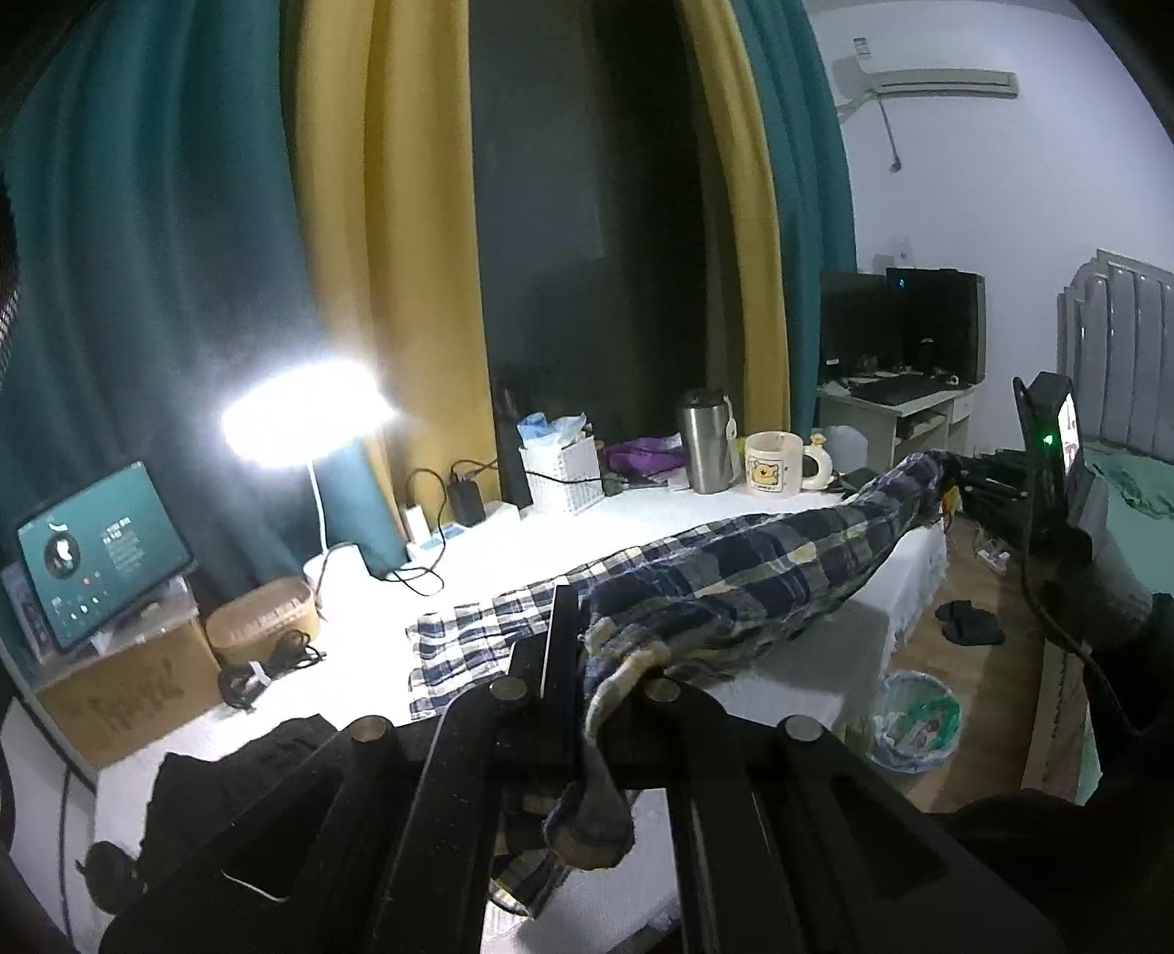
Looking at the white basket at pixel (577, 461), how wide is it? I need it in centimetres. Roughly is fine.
12 cm
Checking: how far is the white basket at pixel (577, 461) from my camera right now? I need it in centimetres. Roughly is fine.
71 cm
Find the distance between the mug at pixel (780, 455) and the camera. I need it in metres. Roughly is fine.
0.63 m
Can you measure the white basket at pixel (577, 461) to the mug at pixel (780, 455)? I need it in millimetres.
316 mm
